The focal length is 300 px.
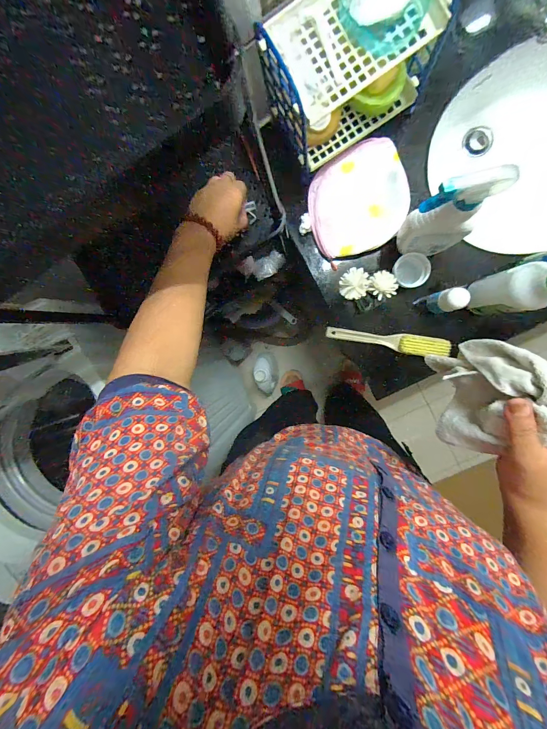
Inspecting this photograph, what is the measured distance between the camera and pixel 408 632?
0.182 meters

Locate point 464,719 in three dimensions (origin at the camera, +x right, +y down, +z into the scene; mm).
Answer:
(99, 185, 154)

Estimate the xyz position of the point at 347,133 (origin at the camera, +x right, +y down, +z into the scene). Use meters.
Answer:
(0.132, -0.413, 0.531)

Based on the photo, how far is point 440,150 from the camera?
697mm

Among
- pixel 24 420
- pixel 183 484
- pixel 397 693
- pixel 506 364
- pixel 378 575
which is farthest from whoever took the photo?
pixel 24 420

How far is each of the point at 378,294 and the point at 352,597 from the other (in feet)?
1.384

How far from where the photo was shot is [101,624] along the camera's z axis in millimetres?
153

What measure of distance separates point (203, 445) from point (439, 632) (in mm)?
220

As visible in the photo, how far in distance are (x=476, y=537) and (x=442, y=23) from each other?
0.609m

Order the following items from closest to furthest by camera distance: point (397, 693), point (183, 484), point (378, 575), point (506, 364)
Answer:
point (397, 693), point (378, 575), point (183, 484), point (506, 364)

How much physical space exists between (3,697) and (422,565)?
0.254 m

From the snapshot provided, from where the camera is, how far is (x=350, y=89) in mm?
413

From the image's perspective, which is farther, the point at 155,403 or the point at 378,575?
the point at 155,403

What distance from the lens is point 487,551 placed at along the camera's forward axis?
249 mm

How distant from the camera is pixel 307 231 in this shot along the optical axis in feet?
1.868

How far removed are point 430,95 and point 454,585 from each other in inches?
30.16

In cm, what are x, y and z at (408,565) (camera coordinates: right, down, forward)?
(10.2, 15.3, 22.4)

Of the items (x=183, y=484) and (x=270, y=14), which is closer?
(x=183, y=484)

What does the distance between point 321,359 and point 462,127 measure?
2.795 ft

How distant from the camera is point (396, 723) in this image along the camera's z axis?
14.4 cm

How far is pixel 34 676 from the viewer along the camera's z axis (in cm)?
13.7

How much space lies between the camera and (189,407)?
299 millimetres

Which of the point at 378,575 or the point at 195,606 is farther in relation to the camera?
the point at 378,575
